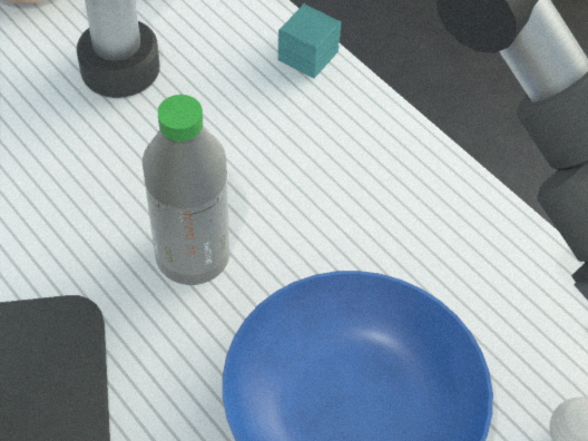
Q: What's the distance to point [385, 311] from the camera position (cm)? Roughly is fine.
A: 81 cm.
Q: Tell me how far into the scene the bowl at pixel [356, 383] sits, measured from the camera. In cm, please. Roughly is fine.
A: 79 cm.
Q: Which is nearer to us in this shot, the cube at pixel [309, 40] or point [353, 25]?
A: The cube at pixel [309, 40].
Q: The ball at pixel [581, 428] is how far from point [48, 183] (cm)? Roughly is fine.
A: 46 cm.
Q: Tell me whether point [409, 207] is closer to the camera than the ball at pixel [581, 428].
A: No.
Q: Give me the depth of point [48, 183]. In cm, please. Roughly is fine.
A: 89 cm.
